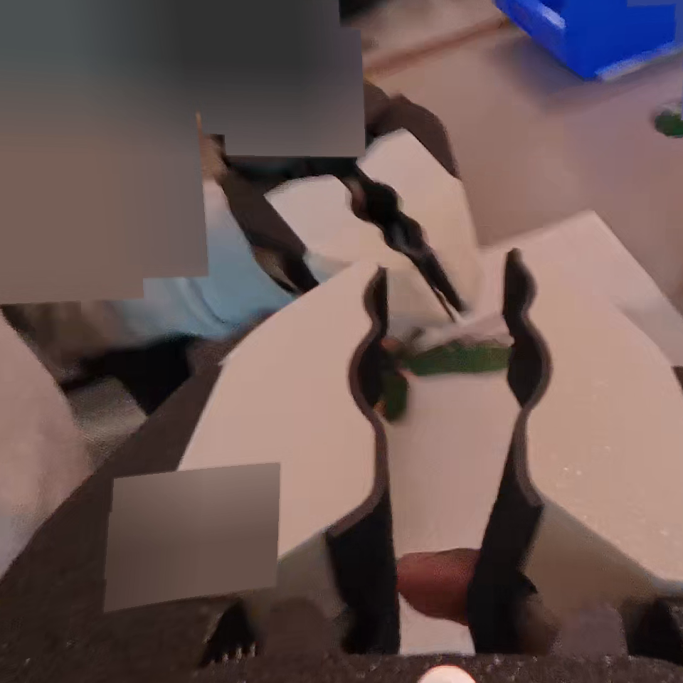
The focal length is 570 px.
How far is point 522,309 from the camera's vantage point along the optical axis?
0.331ft

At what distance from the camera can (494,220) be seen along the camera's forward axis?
0.368 metres

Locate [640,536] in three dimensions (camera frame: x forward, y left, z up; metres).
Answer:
(0.063, -0.035, -0.023)

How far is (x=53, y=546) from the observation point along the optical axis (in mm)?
75

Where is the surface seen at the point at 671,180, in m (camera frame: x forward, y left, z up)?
(0.323, -0.208, 0.103)

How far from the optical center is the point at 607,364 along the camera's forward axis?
8.7 cm

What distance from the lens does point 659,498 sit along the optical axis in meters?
0.067

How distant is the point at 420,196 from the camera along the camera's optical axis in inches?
7.87

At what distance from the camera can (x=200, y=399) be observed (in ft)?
0.304

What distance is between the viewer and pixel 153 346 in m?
0.463

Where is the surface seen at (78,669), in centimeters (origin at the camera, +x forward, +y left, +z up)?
(6.3, 2.4, -3.1)

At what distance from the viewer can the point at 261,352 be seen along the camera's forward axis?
10.0 cm
